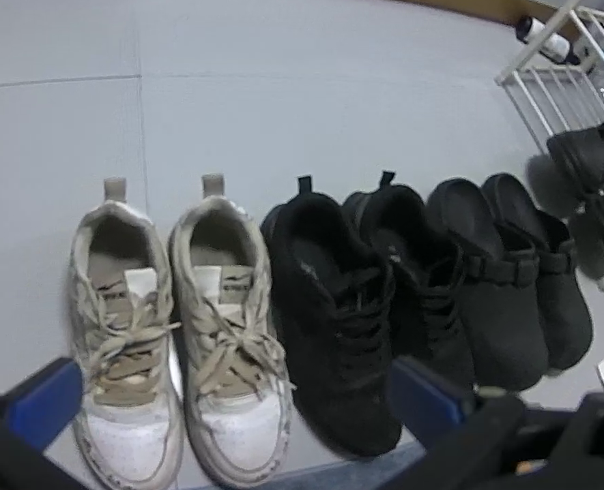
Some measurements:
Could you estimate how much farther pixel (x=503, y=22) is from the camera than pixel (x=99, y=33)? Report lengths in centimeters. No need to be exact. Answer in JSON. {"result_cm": 31}
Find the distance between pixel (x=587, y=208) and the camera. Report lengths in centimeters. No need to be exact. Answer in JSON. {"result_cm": 71}
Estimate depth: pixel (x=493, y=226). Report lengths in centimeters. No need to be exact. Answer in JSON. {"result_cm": 66}
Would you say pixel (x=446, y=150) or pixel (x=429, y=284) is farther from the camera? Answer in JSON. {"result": "pixel (x=446, y=150)"}
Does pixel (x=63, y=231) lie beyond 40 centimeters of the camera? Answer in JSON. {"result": true}
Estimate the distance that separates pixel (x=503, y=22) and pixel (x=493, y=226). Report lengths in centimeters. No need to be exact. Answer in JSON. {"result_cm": 56}
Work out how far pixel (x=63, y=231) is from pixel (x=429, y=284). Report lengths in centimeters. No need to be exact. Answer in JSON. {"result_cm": 41}
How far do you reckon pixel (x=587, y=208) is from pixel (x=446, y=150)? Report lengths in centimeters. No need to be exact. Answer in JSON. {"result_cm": 25}
